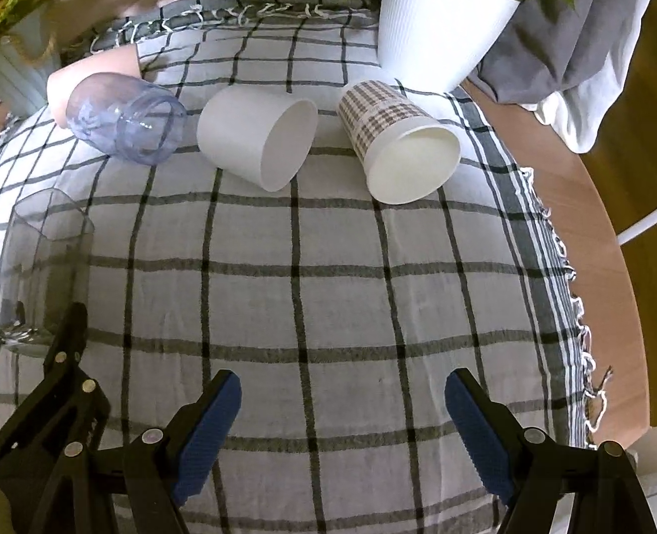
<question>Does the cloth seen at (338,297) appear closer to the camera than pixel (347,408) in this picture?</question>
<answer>Nope</answer>
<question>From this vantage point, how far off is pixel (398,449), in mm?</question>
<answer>Its depth is about 155 millimetres.</answer>
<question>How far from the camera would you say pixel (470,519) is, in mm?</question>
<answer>Around 136 millimetres.</answer>
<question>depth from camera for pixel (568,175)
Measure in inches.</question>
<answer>That's 11.7 inches.</answer>
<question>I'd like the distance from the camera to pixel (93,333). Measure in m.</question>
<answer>Approximately 0.158 metres.</answer>
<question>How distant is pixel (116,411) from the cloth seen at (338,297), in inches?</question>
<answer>About 6.4 inches.</answer>
